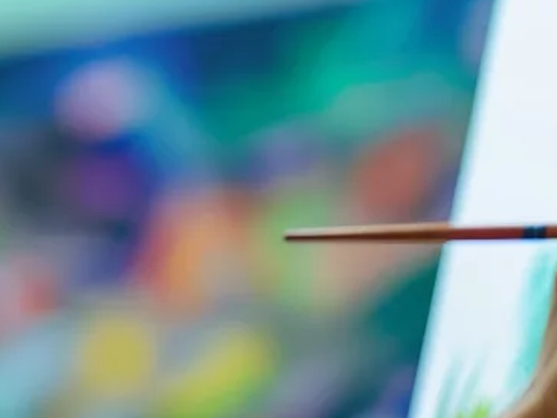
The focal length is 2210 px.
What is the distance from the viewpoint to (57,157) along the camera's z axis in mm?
5049

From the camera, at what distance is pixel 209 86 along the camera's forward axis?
195 inches

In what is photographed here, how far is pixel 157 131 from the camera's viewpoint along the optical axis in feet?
16.3

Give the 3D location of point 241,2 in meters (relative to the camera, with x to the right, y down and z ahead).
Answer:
(-0.08, -0.46, 4.93)

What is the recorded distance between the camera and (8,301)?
16.7 ft

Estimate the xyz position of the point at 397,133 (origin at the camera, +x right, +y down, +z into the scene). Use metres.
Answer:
(0.24, -0.16, 4.70)

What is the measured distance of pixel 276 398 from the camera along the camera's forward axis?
15.8 ft

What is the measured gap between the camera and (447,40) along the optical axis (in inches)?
183

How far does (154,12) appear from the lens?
502 centimetres

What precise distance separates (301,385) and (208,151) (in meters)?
0.57

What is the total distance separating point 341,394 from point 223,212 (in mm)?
489

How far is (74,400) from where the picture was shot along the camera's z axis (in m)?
5.02

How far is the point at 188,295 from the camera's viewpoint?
494 cm

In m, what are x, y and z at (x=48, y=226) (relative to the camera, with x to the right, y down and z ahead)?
(-0.53, 0.04, 5.05)

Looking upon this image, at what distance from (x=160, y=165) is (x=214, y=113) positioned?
0.17 meters

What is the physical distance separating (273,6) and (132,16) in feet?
1.15

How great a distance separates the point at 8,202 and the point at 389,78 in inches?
38.2

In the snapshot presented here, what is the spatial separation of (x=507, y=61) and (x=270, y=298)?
10.1ft
